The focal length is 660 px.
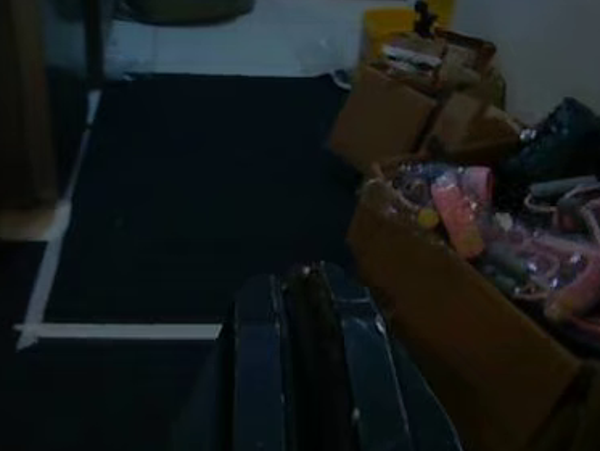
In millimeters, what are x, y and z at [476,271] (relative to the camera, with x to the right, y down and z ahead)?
(242, 62, 929)

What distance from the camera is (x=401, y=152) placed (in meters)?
1.485

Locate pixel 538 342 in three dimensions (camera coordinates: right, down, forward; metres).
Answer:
(0.303, 0.149, 0.871)

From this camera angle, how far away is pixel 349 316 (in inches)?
3.34

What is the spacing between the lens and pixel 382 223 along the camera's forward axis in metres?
1.057

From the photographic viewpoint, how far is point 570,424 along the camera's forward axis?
2.911 feet

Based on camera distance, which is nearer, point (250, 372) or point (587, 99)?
point (250, 372)

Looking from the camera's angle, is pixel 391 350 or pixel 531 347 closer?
pixel 391 350

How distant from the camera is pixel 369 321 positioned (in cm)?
8.4

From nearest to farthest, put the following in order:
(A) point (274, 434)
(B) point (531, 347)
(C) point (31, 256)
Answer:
(A) point (274, 434), (B) point (531, 347), (C) point (31, 256)

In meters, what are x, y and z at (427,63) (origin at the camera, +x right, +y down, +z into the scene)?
(0.287, -0.369, 1.509)

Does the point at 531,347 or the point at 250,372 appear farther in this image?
the point at 531,347

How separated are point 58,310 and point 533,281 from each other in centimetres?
80.8

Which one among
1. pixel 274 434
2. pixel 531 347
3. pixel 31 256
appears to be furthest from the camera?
pixel 31 256

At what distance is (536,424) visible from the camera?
88.6cm

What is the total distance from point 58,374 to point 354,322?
108.4cm

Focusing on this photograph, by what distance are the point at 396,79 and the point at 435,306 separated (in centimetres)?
68.9

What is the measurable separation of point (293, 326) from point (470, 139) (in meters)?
1.338

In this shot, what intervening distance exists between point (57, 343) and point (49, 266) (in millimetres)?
216

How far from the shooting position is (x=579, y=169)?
1.105 metres

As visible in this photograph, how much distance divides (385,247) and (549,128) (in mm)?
373

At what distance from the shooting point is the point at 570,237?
99.0 cm

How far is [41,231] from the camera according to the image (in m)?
1.360
